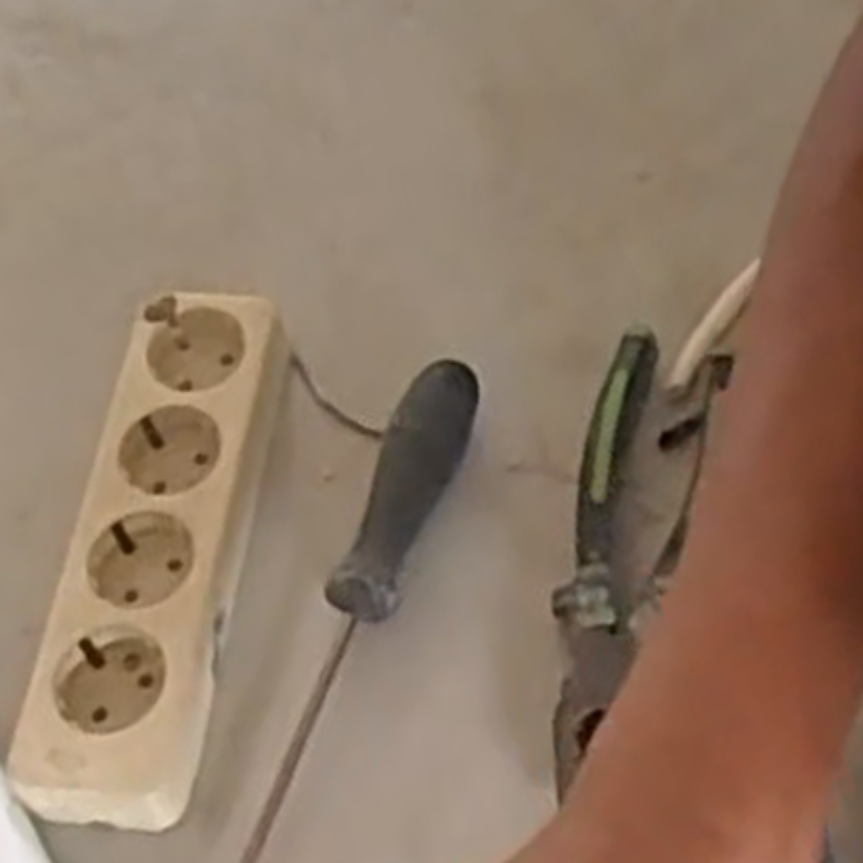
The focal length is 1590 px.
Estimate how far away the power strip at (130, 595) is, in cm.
58.2
